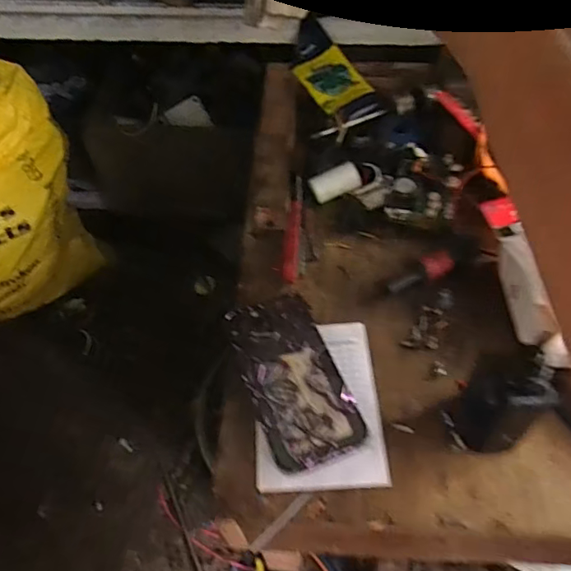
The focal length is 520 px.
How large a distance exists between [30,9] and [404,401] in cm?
73.7

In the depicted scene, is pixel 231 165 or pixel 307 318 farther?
pixel 231 165

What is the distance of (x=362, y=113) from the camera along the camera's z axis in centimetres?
65.3

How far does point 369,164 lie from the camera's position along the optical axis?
60.7 cm

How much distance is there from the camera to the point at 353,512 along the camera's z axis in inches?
15.30

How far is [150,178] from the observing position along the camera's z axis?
954 mm

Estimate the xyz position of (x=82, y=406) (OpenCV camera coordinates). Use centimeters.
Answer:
(-31.6, 18.9, 81.1)

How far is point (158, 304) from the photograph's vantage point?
930mm

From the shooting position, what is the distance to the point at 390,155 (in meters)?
0.612

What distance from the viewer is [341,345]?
1.577ft

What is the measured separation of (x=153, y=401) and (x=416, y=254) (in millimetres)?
501

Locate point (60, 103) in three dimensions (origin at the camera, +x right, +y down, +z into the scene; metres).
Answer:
(-0.444, -0.359, 1.027)

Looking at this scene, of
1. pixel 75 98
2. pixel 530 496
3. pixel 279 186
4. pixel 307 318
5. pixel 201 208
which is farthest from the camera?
pixel 75 98

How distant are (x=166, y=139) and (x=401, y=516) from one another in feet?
2.498

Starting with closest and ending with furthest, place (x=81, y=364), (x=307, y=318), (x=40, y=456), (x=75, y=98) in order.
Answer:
(x=307, y=318), (x=40, y=456), (x=81, y=364), (x=75, y=98)

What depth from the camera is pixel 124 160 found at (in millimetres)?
944

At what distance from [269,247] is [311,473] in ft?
0.779

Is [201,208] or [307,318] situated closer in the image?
[307,318]

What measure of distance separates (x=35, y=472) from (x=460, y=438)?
61.5 centimetres

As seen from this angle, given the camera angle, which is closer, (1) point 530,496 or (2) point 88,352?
(1) point 530,496

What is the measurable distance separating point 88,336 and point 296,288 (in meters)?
0.519

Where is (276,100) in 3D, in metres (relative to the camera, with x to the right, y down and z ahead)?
(-0.011, -0.240, 0.677)

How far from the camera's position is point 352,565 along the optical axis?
664mm
